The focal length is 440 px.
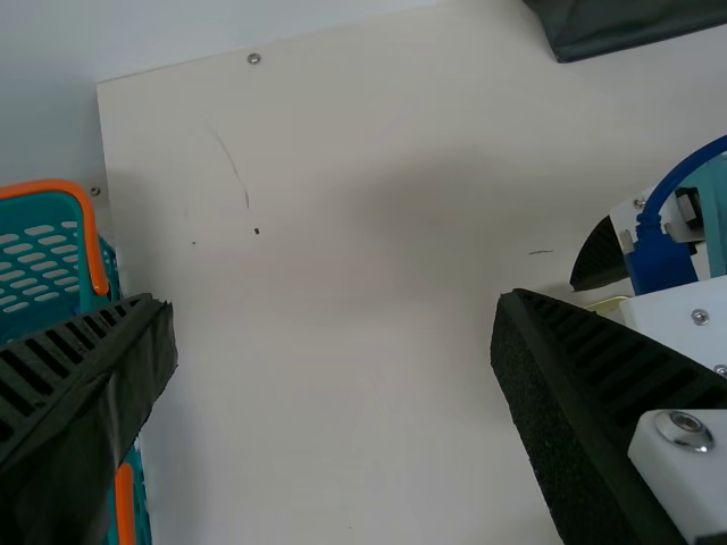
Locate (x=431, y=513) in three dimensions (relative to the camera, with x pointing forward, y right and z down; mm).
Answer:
(326, 50, 184)

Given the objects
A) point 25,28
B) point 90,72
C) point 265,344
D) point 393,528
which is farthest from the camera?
point 90,72

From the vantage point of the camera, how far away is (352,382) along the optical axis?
361 millimetres

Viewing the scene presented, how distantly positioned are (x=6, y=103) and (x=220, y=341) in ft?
1.169

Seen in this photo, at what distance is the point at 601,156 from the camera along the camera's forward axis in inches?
17.22

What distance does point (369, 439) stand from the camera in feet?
1.132

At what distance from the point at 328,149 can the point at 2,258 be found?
1.109 ft

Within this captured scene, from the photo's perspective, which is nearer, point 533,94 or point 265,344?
point 265,344

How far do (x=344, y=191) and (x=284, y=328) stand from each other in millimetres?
142

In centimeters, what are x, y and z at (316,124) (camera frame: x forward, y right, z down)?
(45.2, -4.8, -14.4)

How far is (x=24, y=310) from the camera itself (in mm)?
507

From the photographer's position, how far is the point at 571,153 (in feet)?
1.437

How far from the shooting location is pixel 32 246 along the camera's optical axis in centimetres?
43.0

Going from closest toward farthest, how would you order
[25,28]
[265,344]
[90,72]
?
[265,344] → [25,28] → [90,72]

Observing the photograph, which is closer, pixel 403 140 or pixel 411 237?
pixel 411 237

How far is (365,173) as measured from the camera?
1.416 ft

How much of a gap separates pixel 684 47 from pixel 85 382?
63.2 centimetres

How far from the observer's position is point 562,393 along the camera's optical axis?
0.259 feet

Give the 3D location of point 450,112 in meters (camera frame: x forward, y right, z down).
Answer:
(0.457, 0.090, -0.158)

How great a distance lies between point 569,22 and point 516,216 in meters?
0.223

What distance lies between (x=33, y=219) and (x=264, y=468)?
304 millimetres

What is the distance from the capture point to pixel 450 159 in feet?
1.431

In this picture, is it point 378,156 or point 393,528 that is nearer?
point 393,528
